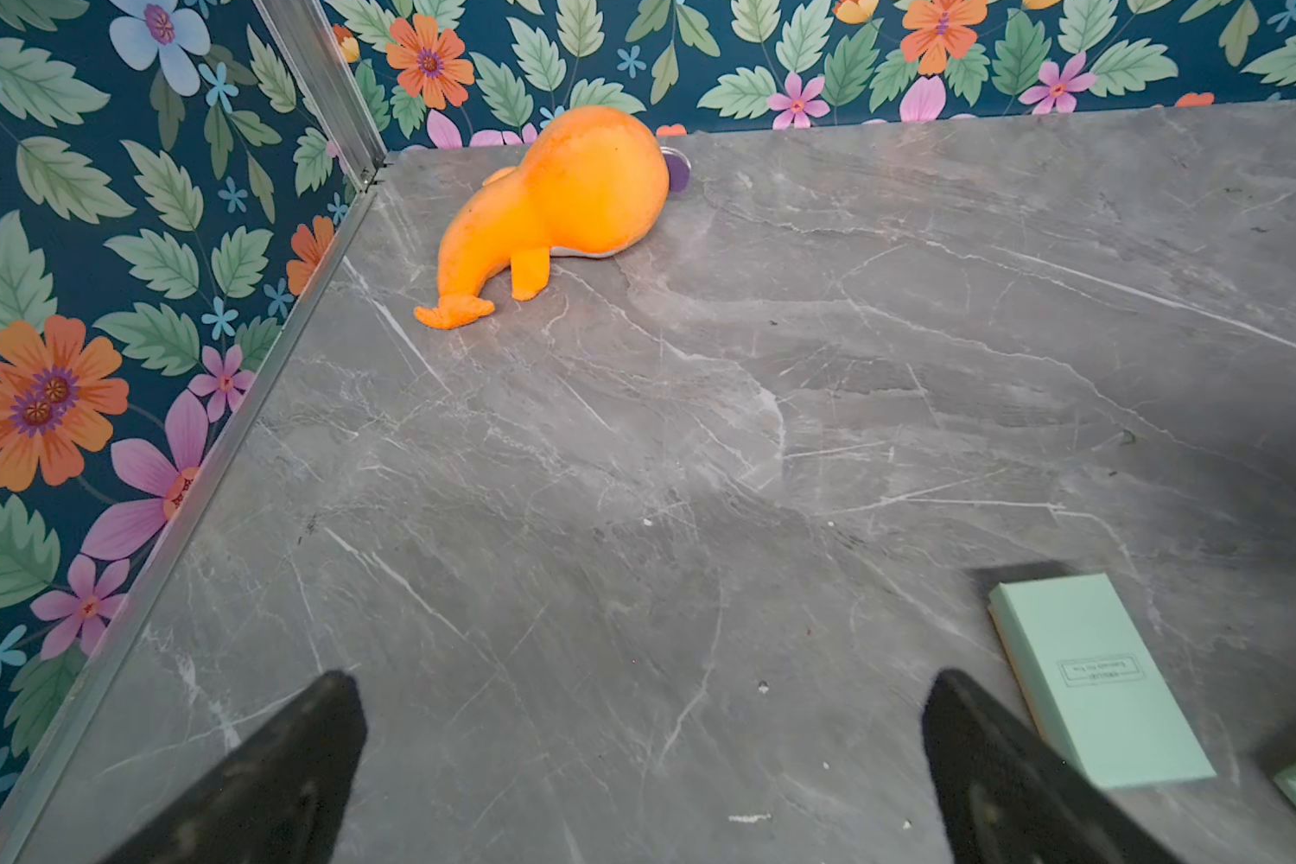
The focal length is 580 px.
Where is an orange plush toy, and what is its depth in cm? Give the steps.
Location: (579, 200)
Edges: (430, 326), (650, 133)
Size in the image = √((650 − 430)² + (326 − 133)²) = 293 px
Actual size ≈ 21.8 cm
Depth = focal length × actual size ÷ size in the image = 580 × 21.8 ÷ 293 = 43.2 cm
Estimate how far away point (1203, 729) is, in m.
0.265
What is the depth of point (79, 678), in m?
0.374
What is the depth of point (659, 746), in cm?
28.3
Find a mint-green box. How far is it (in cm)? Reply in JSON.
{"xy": [1108, 718], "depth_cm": 24.8}
